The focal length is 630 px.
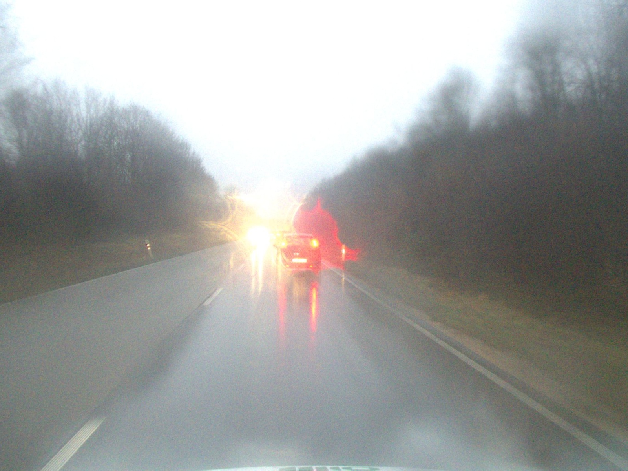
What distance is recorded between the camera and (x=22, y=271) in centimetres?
2153

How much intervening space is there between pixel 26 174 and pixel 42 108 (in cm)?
1105

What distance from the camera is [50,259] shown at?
2508 centimetres

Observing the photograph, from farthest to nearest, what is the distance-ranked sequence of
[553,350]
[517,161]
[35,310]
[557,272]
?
[517,161]
[557,272]
[35,310]
[553,350]

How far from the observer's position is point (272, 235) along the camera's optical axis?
194ft

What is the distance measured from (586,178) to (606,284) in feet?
8.56

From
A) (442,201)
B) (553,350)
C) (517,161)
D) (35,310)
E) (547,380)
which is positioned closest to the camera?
(547,380)

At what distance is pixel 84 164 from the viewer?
32.7 meters

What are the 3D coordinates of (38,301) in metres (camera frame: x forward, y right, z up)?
(13.30, -5.85, -1.33)

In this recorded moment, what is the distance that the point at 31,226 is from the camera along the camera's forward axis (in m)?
26.2

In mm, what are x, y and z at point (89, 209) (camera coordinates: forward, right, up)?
(34098, -12200, 1332)

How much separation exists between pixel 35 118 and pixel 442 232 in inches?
912

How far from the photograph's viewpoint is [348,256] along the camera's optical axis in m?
31.3

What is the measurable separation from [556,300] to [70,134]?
27.0 metres

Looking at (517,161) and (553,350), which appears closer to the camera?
(553,350)

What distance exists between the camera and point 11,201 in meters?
24.0

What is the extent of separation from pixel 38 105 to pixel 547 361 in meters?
35.3

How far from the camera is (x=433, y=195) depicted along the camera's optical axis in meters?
30.4

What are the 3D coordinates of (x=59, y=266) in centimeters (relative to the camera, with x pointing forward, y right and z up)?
(2477, -1007, -116)

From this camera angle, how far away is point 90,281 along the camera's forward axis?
1807 centimetres

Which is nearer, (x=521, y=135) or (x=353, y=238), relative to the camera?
(x=521, y=135)

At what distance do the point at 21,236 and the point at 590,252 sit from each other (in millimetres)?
20570

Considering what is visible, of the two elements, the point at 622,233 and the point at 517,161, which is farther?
the point at 517,161
